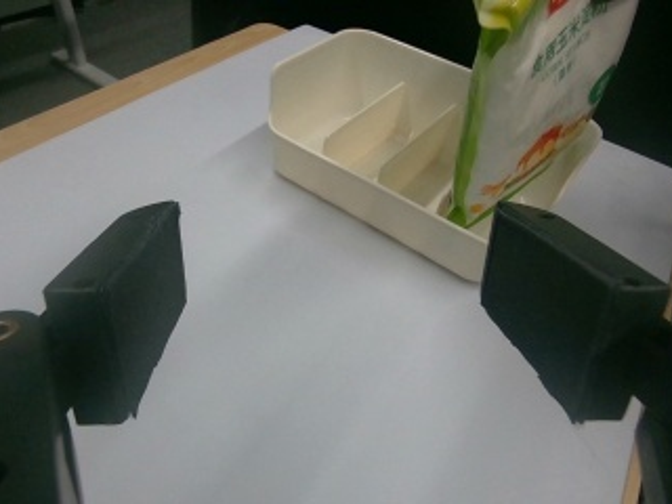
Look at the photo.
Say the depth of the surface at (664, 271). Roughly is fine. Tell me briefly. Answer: 0.39 metres.
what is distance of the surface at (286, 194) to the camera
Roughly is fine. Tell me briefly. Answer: Estimated at 0.40 metres.
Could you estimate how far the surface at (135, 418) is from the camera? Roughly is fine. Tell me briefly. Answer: Approximately 0.25 metres.
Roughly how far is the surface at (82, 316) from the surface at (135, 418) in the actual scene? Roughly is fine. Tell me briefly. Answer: My estimate is 0.21 metres.
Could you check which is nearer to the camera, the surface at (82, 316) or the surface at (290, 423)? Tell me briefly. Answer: That would be the surface at (82, 316).
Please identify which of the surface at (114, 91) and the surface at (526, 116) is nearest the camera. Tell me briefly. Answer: It's the surface at (526, 116).
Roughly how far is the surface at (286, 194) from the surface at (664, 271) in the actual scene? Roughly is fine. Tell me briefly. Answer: It's about 0.32 metres.
